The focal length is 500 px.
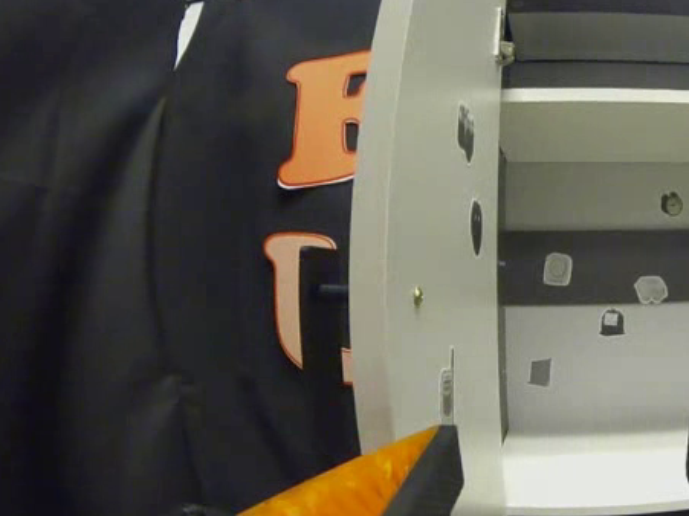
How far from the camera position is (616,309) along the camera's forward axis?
62.2 centimetres

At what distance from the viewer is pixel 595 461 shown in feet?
1.644

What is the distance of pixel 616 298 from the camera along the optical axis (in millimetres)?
623

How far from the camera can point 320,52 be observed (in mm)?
975

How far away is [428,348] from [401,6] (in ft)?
0.555

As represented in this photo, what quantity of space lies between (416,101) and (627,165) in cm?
56.2

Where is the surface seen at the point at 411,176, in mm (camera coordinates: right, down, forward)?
(27, -38, 197)

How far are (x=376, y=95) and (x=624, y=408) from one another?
26.97 inches

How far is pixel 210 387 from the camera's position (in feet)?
3.142

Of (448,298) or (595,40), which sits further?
(595,40)

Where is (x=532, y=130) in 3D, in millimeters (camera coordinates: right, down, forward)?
(212, -169, 518)

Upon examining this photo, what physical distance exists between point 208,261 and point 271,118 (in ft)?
1.140

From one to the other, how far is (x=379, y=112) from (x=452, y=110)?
9.8 centimetres

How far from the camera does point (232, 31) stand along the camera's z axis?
1.052 m

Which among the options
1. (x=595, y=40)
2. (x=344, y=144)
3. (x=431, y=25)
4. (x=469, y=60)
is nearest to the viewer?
(x=431, y=25)

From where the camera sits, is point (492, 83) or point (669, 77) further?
point (669, 77)

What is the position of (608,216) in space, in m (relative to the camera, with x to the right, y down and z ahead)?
(0.379, -0.067, 0.627)

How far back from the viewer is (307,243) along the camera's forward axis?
94.6cm

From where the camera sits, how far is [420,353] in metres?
0.204

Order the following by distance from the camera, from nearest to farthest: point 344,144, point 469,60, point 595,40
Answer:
point 469,60, point 595,40, point 344,144

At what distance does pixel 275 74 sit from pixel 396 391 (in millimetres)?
981

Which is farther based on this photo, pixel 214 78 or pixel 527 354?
pixel 214 78

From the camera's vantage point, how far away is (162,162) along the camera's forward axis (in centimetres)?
95.6
